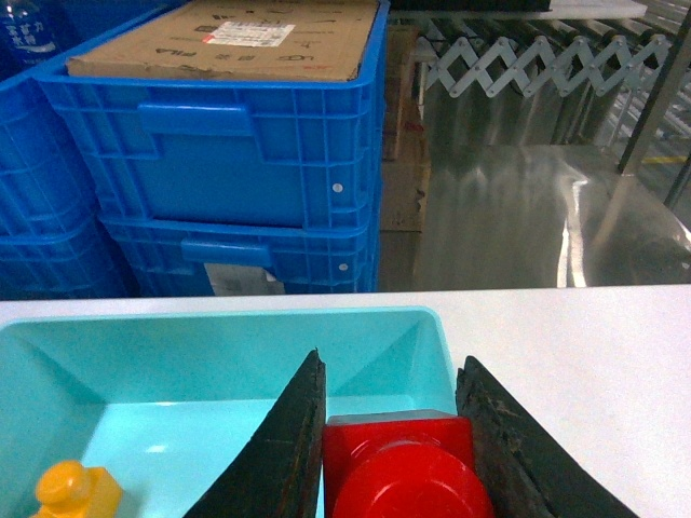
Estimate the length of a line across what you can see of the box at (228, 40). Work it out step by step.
True size ~ 28.6 cm
Opposite edges: (113, 40), (366, 40)
Size in pixels = 366 - 113 = 253 px
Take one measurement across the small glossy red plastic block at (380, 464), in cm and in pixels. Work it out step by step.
True size ~ 2.9 cm
Opposite edges: (324, 464), (473, 464)
Size in pixels = 473 - 324 = 149 px
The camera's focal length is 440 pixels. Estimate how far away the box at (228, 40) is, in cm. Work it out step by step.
Distance = focal length * true size / size in pixels = 440 * 28.6 / 253 = 49.7 cm
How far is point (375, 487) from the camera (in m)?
0.069
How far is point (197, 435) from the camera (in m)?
0.352
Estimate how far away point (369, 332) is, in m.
0.324
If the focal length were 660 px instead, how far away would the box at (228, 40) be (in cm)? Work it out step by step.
Distance = focal length * true size / size in pixels = 660 * 28.6 / 253 = 74.6 cm
